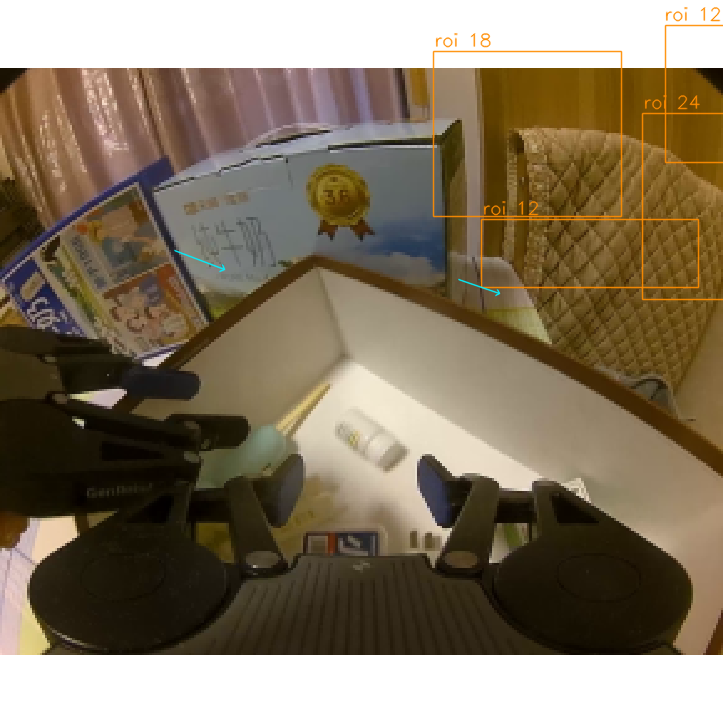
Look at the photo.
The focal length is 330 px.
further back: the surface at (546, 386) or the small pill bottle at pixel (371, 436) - The small pill bottle at pixel (371, 436)
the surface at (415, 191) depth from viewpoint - 0.18 m
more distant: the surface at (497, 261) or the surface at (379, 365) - The surface at (497, 261)
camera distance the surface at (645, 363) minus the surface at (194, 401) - 0.19 m
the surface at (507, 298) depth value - 0.35 m
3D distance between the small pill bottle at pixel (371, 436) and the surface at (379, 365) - 0.07 m
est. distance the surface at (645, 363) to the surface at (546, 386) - 0.46 m
